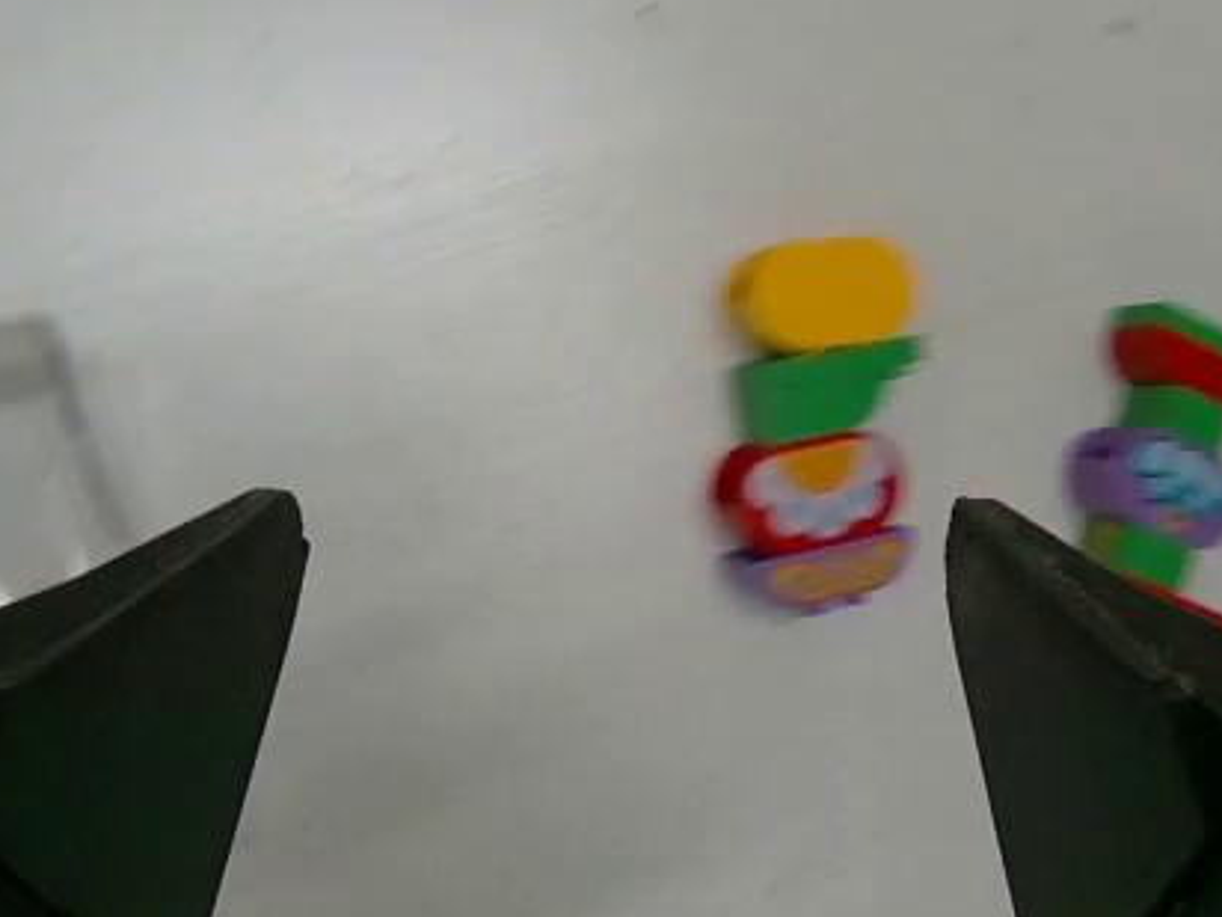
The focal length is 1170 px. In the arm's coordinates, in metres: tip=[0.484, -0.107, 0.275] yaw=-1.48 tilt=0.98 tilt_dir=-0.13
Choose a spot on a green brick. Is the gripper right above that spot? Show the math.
Green brick: pixel (1193, 416)
Where the gripper would land: (413, 484)
Gap right in the image ≈ 0.299 m
Gap up in the image ≈ 0.026 m
Image right, in the arm's axes = (cos(yaw), sin(yaw)) = (cos(-1.48), sin(-1.48)) = (0.091, -0.996)
Image up, in the arm's axes = (-sin(yaw), cos(yaw)) = (0.996, 0.091)
Move = gap right × image right + gap up × image up = 0.299 × (0.091, -0.996) + 0.026 × (0.996, 0.091) = (0.053, -0.295) m
Target = tip + move = (0.484, -0.107) + (0.053, -0.295) = (0.537, -0.402) m
Length of the move = √(0.053² + (-0.295)²) = 0.300 m
Lined up (within 0.02 m)? 0.300 ≥ 0.02, so no
